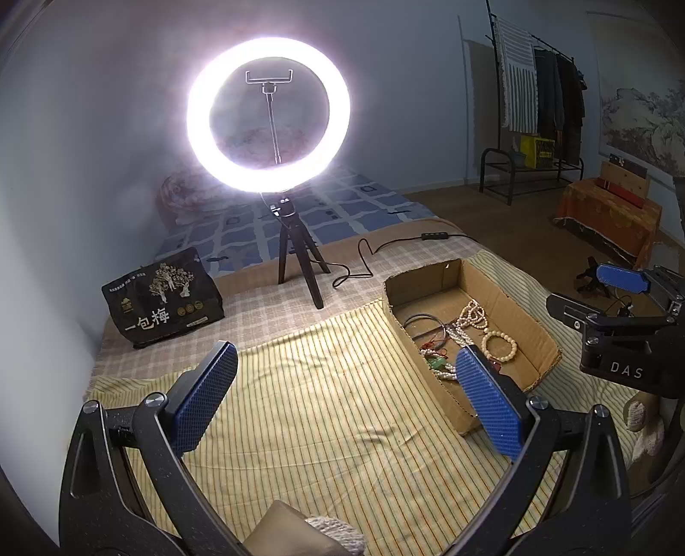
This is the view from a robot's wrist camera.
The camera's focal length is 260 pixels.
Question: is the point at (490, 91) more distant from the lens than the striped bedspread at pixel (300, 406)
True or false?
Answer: true

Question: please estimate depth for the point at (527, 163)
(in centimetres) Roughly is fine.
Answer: Approximately 161 centimetres.

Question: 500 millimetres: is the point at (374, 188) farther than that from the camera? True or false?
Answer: true

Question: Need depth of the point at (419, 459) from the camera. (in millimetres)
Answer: Somewhere near 240 millimetres.

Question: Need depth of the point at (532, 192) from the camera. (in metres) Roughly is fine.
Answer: 1.78 metres or so.

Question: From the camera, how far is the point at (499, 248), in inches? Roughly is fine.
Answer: I'd estimate 47 inches.

